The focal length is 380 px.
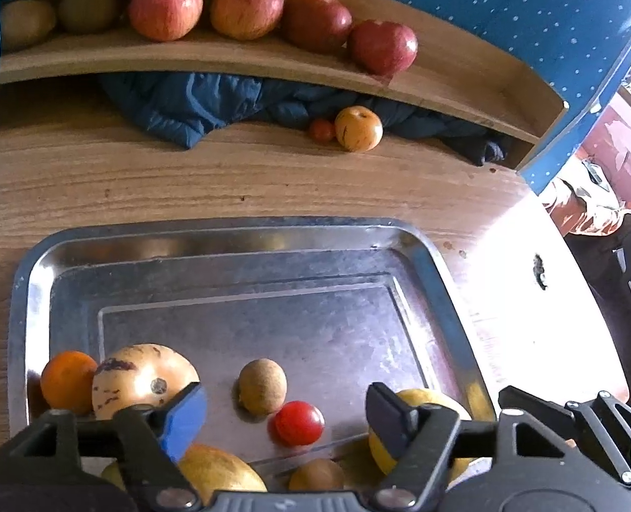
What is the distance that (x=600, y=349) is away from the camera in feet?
1.12

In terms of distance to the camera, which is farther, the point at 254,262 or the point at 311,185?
the point at 311,185

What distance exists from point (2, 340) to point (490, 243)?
0.42 meters

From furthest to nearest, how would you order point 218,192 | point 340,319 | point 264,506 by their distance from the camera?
point 218,192
point 340,319
point 264,506

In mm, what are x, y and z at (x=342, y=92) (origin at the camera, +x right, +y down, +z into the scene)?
(29, -164, 351)

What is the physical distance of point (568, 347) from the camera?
0.32m

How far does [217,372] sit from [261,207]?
0.13 meters

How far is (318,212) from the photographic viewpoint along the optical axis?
29.7 centimetres

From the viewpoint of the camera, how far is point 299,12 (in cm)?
29.8

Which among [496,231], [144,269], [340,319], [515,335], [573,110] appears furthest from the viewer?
[573,110]

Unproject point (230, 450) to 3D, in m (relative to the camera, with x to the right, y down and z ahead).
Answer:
(-0.044, 0.101, 0.173)

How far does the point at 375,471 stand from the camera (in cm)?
19.1

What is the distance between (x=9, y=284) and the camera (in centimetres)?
17.6

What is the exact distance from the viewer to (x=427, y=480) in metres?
0.06

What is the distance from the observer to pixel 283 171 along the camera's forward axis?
0.31 meters

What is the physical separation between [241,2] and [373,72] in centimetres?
14.7

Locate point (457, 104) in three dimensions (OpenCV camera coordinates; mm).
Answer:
(164, -177, 384)

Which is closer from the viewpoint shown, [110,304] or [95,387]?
[95,387]

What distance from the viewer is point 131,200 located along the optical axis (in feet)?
0.80

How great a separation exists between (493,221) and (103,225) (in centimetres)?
37.7

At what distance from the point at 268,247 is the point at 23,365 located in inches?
6.75

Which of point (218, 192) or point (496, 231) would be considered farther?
point (496, 231)

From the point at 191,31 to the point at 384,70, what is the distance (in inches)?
7.39
